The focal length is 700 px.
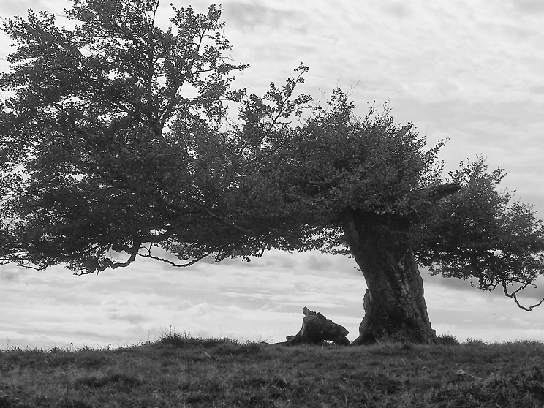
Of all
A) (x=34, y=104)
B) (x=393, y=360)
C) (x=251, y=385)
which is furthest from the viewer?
(x=34, y=104)

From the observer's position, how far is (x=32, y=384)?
60.5 ft

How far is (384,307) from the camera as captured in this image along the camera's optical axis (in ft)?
103

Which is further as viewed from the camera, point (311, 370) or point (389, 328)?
point (389, 328)

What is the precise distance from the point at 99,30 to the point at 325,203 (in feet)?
41.1

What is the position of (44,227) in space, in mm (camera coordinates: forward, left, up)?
(28392, 9364, -949)

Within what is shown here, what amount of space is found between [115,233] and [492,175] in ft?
67.1

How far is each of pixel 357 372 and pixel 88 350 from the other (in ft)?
33.4

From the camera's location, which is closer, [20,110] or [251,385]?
[251,385]

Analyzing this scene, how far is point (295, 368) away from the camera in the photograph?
22.4m

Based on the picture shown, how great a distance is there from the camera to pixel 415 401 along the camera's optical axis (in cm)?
1822

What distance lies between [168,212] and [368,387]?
1274cm

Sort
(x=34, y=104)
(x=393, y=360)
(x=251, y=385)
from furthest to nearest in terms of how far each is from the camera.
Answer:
1. (x=34, y=104)
2. (x=393, y=360)
3. (x=251, y=385)

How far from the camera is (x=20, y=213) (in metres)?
28.8

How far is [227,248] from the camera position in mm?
30739

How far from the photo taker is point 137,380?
19.2 meters

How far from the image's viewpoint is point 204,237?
1160 inches

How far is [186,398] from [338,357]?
8547 mm

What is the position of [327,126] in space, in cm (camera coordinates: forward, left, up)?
(3184, -252, 353)

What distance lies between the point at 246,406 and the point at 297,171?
1460 centimetres

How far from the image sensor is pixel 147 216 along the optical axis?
94.7 ft

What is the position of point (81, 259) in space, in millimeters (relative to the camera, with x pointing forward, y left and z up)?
(29729, 8212, -2379)

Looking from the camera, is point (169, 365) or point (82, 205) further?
point (82, 205)
